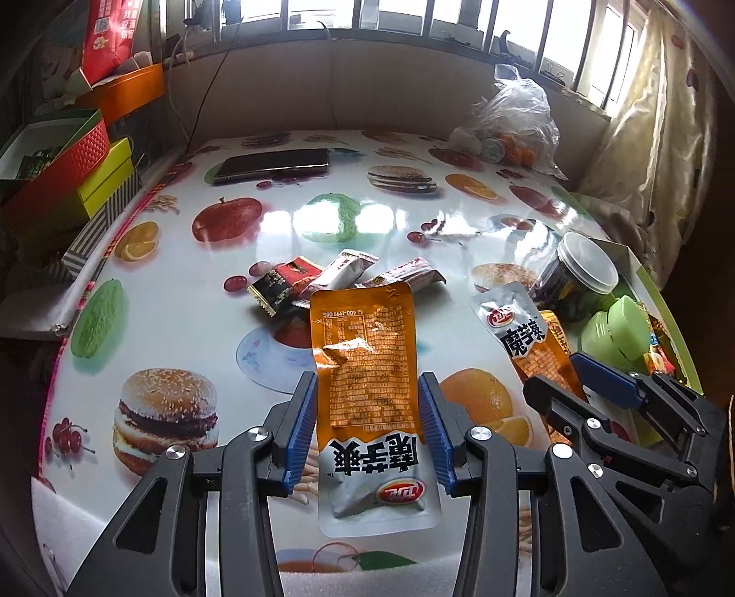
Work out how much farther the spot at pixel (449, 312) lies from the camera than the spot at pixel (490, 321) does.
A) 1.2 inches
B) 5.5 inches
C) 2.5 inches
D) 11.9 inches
C
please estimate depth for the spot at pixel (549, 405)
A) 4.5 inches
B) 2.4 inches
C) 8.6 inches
A
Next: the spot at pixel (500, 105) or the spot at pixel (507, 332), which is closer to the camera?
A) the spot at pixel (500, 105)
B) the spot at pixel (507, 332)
B
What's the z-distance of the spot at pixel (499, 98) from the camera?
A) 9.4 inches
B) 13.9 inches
B
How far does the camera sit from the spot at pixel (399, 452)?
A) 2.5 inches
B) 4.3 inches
B
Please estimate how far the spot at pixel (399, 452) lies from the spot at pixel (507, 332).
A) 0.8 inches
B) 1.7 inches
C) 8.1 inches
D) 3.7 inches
D
